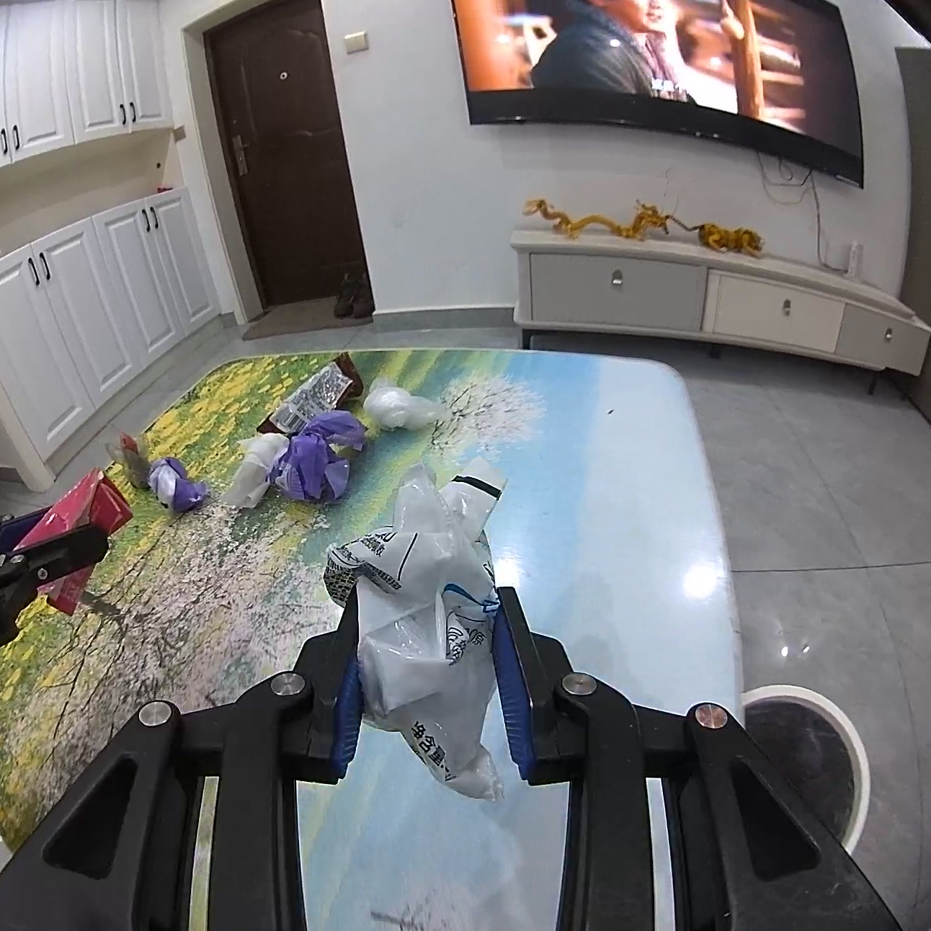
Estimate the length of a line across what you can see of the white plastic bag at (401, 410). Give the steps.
Real size ≈ 5.8 cm
Edges: (367, 395), (430, 424)
Size in pixels = √((430 − 367)² + (424 − 395)²) = 69 px
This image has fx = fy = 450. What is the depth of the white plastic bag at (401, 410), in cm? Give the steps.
Distance from the camera = focal length × real size ÷ size in pixels = 450 × 5.8 ÷ 69 = 37.8 cm
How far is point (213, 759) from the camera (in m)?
0.062
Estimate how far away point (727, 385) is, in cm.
120.6
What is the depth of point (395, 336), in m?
1.750
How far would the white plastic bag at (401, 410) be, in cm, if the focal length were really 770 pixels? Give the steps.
Distance from the camera = focal length × real size ÷ size in pixels = 770 × 5.8 ÷ 69 = 64.7 cm
